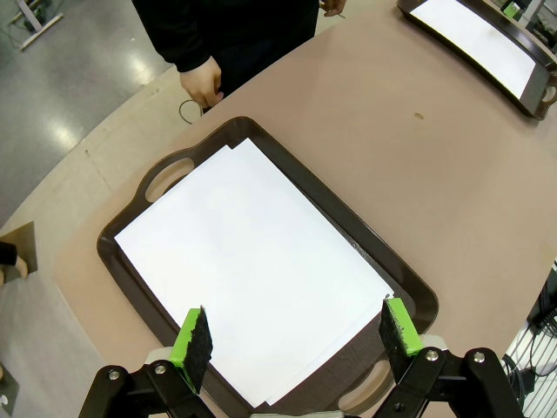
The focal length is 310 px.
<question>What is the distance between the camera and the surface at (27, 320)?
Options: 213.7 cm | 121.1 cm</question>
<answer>121.1 cm</answer>
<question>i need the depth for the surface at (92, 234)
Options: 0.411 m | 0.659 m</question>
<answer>0.411 m</answer>
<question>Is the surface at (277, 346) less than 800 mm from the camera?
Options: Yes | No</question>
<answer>Yes</answer>
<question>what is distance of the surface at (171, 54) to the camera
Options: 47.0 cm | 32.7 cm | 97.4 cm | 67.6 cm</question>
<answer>47.0 cm</answer>
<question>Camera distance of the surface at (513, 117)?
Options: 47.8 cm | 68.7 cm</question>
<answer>47.8 cm</answer>
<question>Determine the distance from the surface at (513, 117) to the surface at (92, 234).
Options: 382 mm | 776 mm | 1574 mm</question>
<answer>776 mm</answer>
